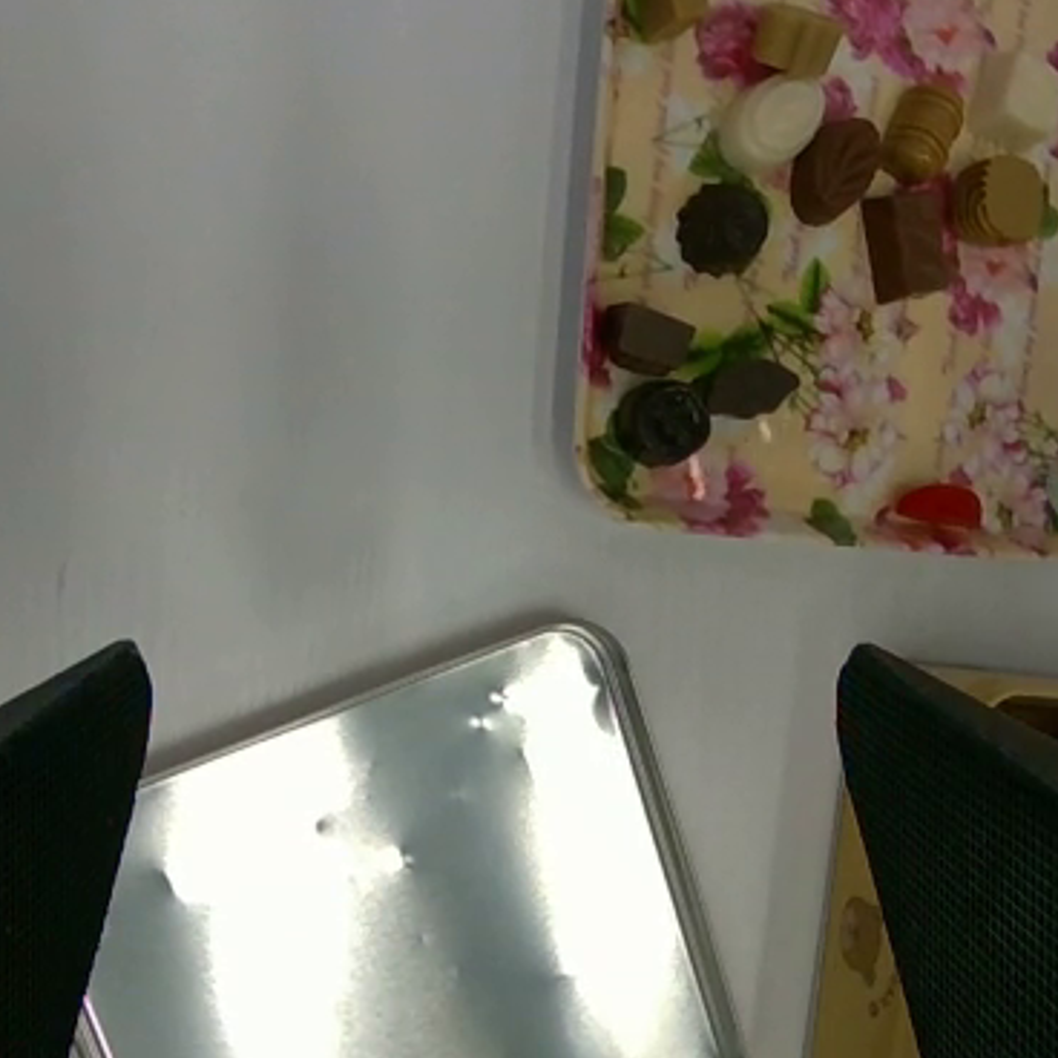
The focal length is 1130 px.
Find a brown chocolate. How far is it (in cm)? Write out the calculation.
Position in the image: (907, 254)
Opposite edges: (898, 193), (915, 296)
Size in pixels = sqrt((915 - 898)^2 + (296 - 193)^2) = 104 px
Physical size ≈ 3.4 cm
Depth = focal length * physical size / size in pixels = 1130 * 3.4 / 104 = 36.9 cm
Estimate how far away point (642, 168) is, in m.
0.353
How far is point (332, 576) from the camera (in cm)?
32.9
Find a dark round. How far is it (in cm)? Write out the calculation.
Position in the image: (659, 426)
Opposite edges: (630, 454), (693, 391)
Size in pixels = sqrt((693 - 630)^2 + (454 - 391)^2) = 89 px
Physical size ≈ 2.7 cm
Depth = focal length * physical size / size in pixels = 1130 * 2.7 / 89 = 34.3 cm
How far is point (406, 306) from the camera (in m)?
0.332
